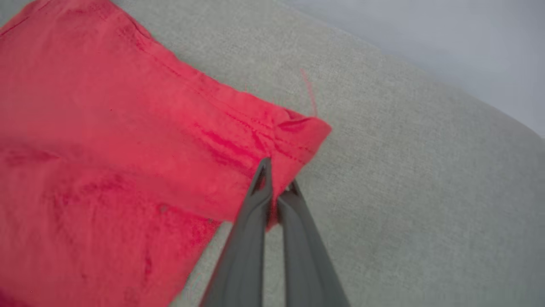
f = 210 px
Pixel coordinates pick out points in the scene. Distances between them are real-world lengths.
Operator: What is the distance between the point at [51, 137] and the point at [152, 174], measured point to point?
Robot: 98 mm.
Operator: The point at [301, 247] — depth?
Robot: 62 mm.
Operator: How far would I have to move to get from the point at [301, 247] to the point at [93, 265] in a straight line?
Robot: 198 mm.
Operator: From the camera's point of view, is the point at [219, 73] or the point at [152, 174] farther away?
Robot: The point at [219, 73].
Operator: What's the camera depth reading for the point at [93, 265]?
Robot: 164 mm.
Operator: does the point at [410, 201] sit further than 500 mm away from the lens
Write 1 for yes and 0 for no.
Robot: 0
